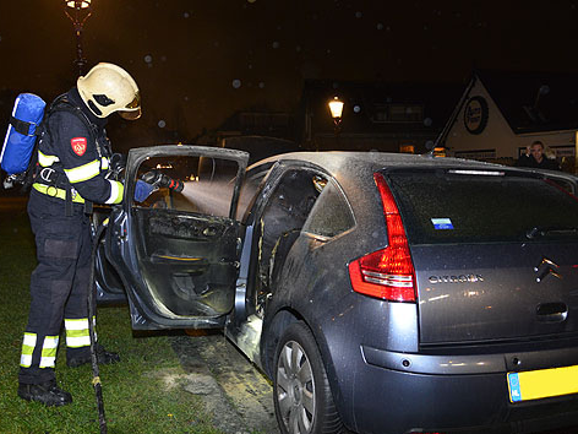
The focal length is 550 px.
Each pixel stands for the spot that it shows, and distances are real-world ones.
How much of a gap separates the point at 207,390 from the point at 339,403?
65.2 inches

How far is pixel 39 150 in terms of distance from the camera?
3.69 metres

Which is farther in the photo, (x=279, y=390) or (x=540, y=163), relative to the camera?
(x=540, y=163)

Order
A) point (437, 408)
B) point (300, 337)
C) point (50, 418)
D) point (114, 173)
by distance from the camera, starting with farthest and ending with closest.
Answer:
point (114, 173) → point (50, 418) → point (300, 337) → point (437, 408)

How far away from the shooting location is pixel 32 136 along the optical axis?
3.60m

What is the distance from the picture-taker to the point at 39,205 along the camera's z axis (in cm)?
372

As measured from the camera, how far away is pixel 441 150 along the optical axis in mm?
28779

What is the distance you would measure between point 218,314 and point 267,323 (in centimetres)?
67

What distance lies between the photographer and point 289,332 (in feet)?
9.75

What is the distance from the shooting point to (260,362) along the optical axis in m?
3.39

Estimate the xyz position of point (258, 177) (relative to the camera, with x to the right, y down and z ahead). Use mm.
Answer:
(-244, -320, 4429)

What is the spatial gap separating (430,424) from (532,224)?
109cm

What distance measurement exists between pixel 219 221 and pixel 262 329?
114cm

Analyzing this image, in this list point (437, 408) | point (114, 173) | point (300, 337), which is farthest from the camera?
point (114, 173)

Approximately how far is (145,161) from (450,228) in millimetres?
2244

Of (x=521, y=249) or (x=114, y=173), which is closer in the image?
(x=521, y=249)

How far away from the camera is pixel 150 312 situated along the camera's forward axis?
379 centimetres

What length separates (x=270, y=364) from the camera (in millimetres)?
3342

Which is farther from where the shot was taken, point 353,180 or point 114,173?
point 114,173

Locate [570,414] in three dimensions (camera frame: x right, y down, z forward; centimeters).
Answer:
(127, 89, 258)

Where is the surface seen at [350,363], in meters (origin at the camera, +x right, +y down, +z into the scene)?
(0.27, 0.66, 2.50)

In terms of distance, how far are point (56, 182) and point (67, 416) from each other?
1.53 m

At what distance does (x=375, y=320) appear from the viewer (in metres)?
2.42
